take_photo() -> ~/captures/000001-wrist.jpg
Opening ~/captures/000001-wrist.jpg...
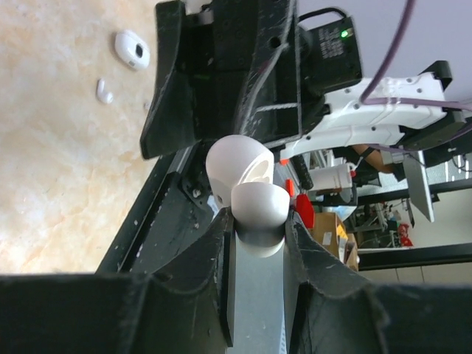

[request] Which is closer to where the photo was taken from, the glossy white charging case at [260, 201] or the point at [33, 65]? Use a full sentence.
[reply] Between the point at [33, 65] and the glossy white charging case at [260, 201], the nearer to the camera turns out to be the glossy white charging case at [260, 201].
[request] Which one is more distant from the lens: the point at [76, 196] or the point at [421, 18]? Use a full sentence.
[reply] From the camera's viewpoint, the farther of the point at [76, 196] and the point at [421, 18] is the point at [421, 18].
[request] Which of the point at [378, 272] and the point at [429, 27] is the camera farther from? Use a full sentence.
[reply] Of the point at [378, 272] and the point at [429, 27], the one sitting further away is the point at [378, 272].
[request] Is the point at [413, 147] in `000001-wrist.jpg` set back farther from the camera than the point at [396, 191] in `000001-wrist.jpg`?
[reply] no
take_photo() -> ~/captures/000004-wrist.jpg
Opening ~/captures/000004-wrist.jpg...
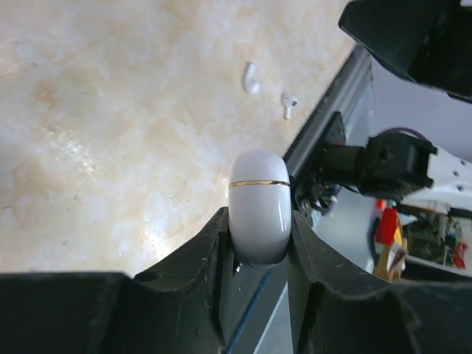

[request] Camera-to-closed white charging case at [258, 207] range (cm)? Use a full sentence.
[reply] The closed white charging case at [258, 207] is at a depth of 10.5 cm.
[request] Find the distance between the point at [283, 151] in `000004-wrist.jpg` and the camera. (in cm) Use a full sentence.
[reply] Along the camera's viewing axis, the point at [283, 151] in `000004-wrist.jpg` is 41.1 cm out.
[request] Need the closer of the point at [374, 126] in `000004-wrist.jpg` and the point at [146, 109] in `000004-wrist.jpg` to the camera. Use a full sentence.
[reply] In the comparison between the point at [374, 126] in `000004-wrist.jpg` and the point at [146, 109] in `000004-wrist.jpg`, the closer to the camera is the point at [146, 109] in `000004-wrist.jpg`.
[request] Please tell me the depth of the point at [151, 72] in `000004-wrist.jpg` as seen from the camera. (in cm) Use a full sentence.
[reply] The distance from the camera to the point at [151, 72] in `000004-wrist.jpg` is 23.8 cm.
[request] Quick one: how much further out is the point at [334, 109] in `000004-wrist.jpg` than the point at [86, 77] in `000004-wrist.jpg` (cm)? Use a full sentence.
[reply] The depth offset of the point at [334, 109] in `000004-wrist.jpg` relative to the point at [86, 77] in `000004-wrist.jpg` is 31.9 cm.
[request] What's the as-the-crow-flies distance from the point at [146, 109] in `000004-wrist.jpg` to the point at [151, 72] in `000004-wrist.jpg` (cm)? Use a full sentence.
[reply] The point at [146, 109] in `000004-wrist.jpg` and the point at [151, 72] in `000004-wrist.jpg` sit about 2.7 cm from each other.
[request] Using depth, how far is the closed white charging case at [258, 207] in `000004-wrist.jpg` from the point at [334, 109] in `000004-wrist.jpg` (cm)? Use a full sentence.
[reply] The real-world distance between the closed white charging case at [258, 207] in `000004-wrist.jpg` and the point at [334, 109] in `000004-wrist.jpg` is approximately 46.0 cm.
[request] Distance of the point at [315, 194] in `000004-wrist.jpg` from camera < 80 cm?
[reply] yes
